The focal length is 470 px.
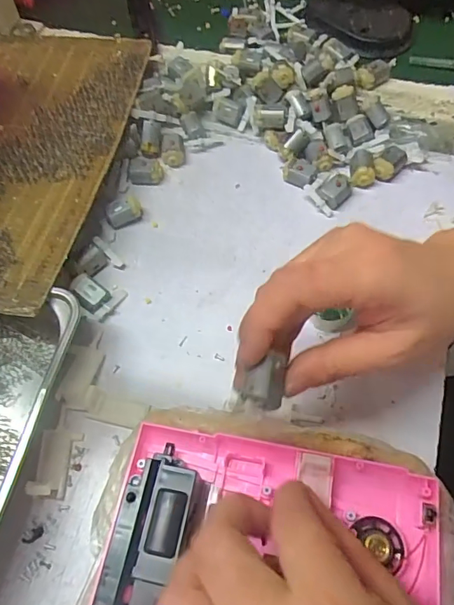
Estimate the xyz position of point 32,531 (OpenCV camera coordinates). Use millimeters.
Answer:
(-115, 136, 281)

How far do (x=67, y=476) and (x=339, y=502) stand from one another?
0.545 feet

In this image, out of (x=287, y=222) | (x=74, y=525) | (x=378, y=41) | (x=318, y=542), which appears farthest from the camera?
(x=378, y=41)

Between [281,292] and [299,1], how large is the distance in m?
0.456

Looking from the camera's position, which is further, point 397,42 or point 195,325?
point 397,42

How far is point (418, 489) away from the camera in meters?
0.244

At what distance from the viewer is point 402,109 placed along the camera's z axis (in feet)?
1.387

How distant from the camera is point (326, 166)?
403mm

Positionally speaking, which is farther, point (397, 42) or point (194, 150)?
point (397, 42)

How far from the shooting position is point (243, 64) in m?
0.437

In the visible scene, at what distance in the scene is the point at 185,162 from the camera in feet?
1.370

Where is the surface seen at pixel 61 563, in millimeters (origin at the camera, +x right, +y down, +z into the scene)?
(-97, 152, 276)

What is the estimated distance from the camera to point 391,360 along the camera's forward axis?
0.734 ft

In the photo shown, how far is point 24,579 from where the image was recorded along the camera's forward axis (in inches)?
10.67

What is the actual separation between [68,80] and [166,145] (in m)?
0.106

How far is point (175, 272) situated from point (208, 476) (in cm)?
16.1

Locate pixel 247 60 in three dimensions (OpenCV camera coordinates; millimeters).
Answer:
(19, -224, 437)

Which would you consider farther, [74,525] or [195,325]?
[195,325]

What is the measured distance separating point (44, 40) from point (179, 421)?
1.290 ft

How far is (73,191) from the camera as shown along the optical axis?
0.356 m

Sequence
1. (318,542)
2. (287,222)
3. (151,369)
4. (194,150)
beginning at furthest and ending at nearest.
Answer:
1. (194,150)
2. (287,222)
3. (151,369)
4. (318,542)

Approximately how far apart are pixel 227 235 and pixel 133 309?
0.096 metres

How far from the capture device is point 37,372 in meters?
0.322
